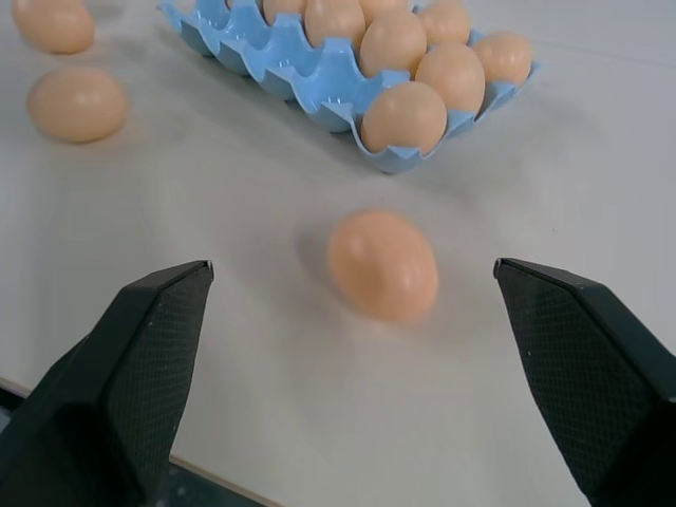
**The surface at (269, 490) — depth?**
Close to 5.3 inches.

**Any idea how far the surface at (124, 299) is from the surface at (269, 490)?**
3.8 inches or so.

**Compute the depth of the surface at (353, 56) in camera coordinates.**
Approximately 11.0 inches.

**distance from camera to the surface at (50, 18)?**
11.4 inches from the camera.

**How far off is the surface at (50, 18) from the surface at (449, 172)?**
They're about 11.6 inches apart.

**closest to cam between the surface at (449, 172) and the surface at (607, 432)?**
That's the surface at (607, 432).

